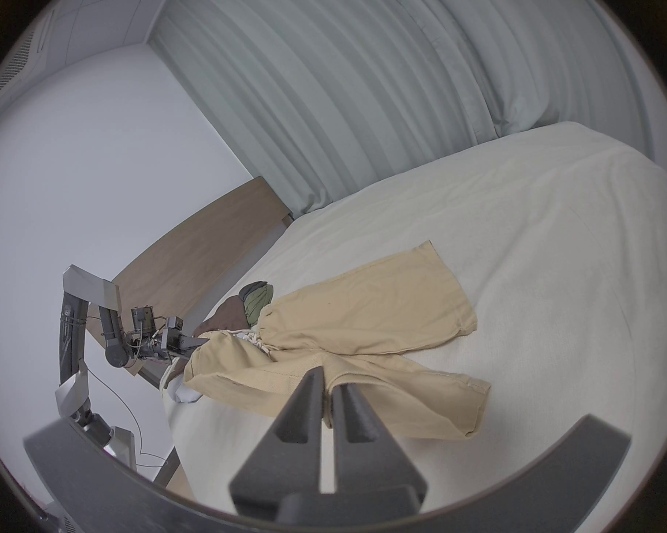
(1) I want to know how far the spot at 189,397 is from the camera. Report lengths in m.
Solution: 0.364 m
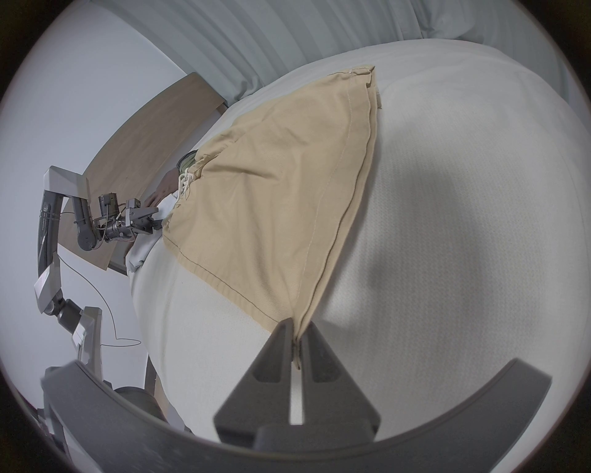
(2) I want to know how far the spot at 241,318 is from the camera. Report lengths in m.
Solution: 0.114 m
